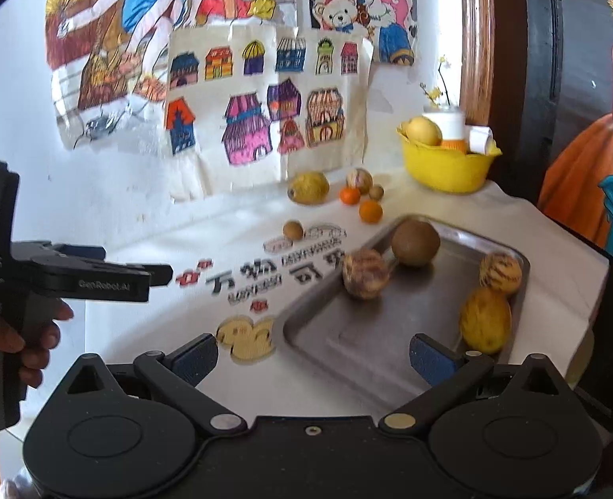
**Question:** Guess how far pixel <133, 290> is from the lens. Give it in cm. Use a full sentence.
**Answer:** From the viewpoint of this photo, pixel <133, 290> is 17.7 cm away.

**Question:** What depth would a depth sensor at the camera report for pixel <235, 206>? Give it in cm. Tell me briefly.
**Answer:** The photo places pixel <235, 206> at a depth of 48.7 cm.

**Question:** Find the distance between pixel <385, 404> and the camera. Give it in cm. Tell me briefly.
**Answer:** The scene depth at pixel <385, 404> is 20.3 cm.

**Question:** What's the range from the camera to pixel <479, 131>? Give it in cm. Tell me briefly.
**Answer:** The camera is separated from pixel <479, 131> by 48.4 cm.

**Question:** Depth-wise, pixel <407, 280> or pixel <136, 246>: which comes first? Use a full sentence.
**Answer:** Of pixel <407, 280> and pixel <136, 246>, the shallower in depth is pixel <407, 280>.

